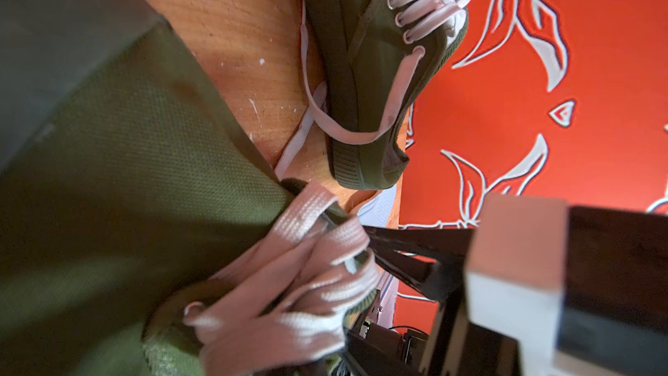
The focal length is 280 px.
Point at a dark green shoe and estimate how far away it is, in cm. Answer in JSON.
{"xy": [376, 15], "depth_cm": 18.0}
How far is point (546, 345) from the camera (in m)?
0.079
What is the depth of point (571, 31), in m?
0.483
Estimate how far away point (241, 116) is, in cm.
16.4
